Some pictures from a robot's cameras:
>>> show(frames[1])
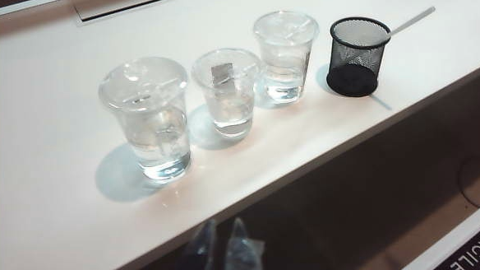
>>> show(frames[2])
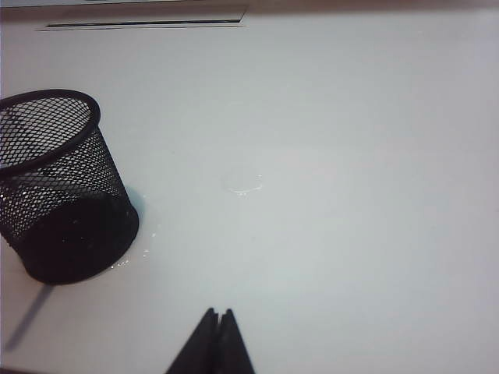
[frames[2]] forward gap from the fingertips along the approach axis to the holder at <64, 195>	10.8cm
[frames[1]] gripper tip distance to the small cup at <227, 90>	37.9cm
